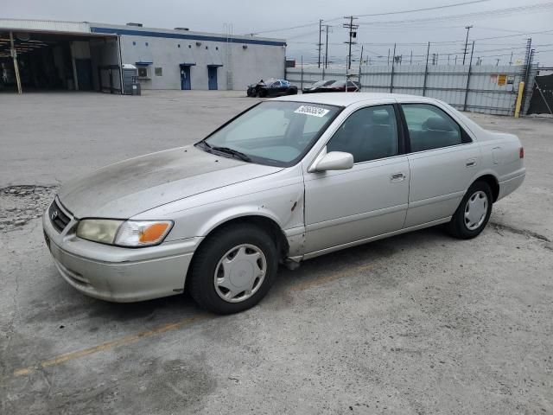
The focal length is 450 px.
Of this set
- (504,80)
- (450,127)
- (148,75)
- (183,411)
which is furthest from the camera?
(148,75)

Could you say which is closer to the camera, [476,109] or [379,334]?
[379,334]

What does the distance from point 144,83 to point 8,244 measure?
40048mm

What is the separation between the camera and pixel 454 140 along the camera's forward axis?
4484 mm

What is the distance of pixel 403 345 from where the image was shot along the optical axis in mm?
2947

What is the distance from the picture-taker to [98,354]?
2.80 m

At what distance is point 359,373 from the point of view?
2.67 metres

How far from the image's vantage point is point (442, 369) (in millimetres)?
2707

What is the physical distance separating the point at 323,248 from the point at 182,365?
149 cm

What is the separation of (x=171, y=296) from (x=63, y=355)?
0.91 meters

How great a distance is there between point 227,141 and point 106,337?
200cm

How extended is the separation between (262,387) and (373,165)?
6.79ft

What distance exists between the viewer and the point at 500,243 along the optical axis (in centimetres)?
476

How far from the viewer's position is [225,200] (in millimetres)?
3043

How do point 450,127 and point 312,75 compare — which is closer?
point 450,127

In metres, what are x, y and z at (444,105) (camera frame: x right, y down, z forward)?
(1.71, -1.04, 4.61)

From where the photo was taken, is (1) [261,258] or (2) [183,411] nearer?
(2) [183,411]

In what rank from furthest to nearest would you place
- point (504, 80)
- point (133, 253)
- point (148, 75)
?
point (148, 75), point (504, 80), point (133, 253)

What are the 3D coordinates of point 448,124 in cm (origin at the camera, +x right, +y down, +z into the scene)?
(170, -82, 449)

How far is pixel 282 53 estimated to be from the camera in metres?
51.1

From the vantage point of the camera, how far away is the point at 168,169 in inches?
138

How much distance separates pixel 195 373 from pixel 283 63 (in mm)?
51866

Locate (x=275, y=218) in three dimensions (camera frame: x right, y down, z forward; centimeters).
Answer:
(-1, 8, 327)
